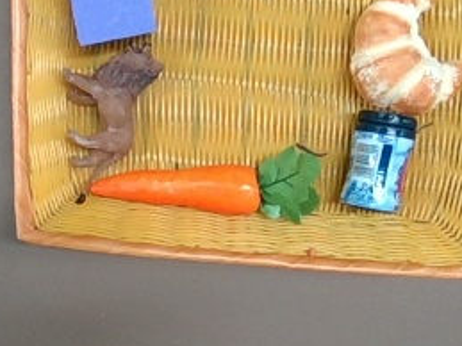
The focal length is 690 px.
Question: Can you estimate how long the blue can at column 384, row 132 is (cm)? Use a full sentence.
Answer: In real life, the blue can at column 384, row 132 is about 7.8 cm long.

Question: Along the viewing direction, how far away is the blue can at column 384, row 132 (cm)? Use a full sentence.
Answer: The blue can at column 384, row 132 sits 54.6 cm from the camera.

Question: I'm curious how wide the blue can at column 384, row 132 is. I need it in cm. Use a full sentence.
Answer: The blue can at column 384, row 132 has a width of 4.2 cm.

